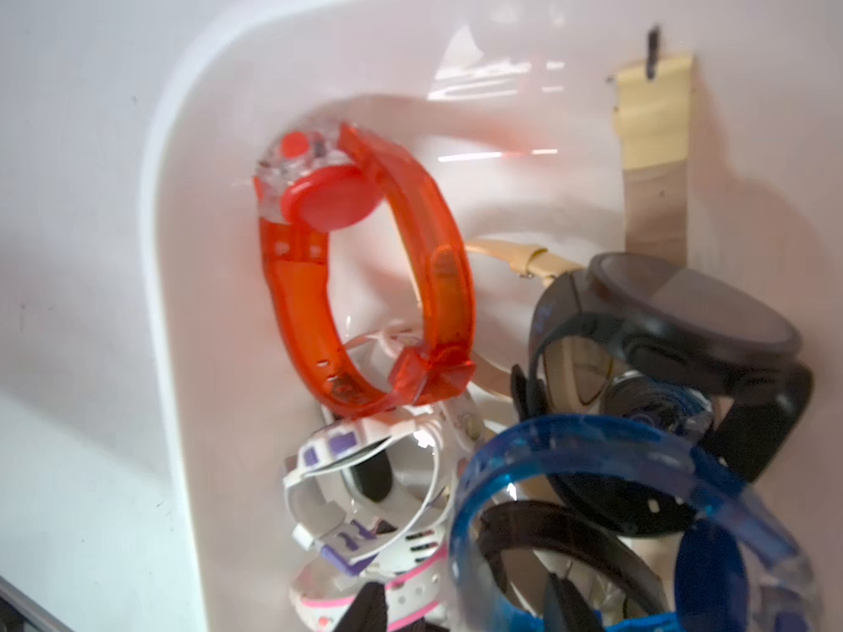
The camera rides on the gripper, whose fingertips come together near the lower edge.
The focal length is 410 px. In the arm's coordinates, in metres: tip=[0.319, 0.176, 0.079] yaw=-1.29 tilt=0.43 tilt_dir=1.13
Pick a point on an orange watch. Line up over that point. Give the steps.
Orange watch: at (328, 170)
Where the gripper would land: (529, 482)
Offset right in the image ≈ -0.045 m
Offset up in the image ≈ 0.093 m
Image right, in the arm's axes = (cos(yaw), sin(yaw)) = (cos(-1.29), sin(-1.29)) = (0.277, -0.961)
Image up, in the arm's axes = (-sin(yaw), cos(yaw)) = (0.961, 0.277)
Move = offset right × image right + offset up × image up = -0.045 × (0.277, -0.961) + 0.093 × (0.961, 0.277) = (0.077, 0.069) m
Goal = tip + move = (0.319, 0.176) + (0.077, 0.069) = (0.396, 0.245) m
Length of the move = √(0.077² + 0.069²) = 0.103 m
Lined up before moving (within 0.02 m)? 0.103 ≥ 0.02, so no
